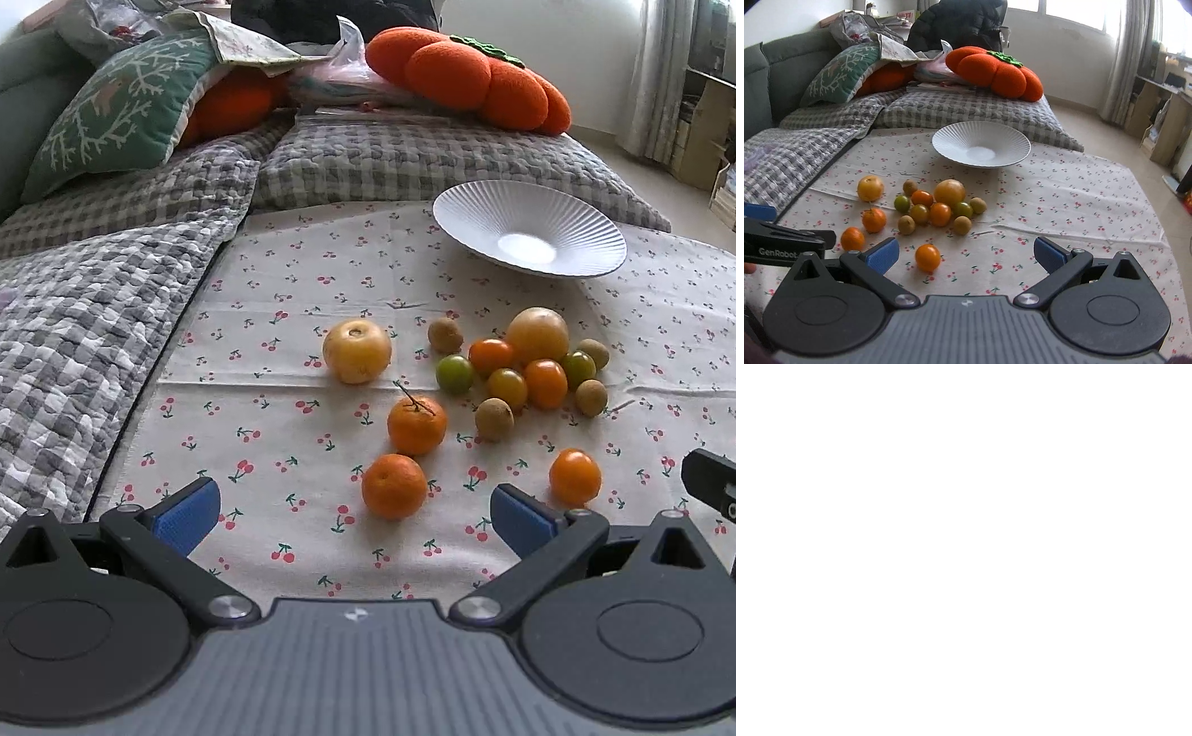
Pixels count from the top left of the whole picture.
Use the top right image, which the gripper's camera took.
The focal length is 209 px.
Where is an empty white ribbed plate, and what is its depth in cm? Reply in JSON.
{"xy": [981, 144], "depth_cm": 49.7}
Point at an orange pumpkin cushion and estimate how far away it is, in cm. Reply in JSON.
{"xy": [993, 73], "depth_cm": 57.1}
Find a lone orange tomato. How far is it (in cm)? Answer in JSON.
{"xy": [927, 257], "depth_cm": 24.6}
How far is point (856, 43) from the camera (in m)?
0.74
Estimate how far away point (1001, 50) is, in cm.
102.6
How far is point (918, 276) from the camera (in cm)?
24.8
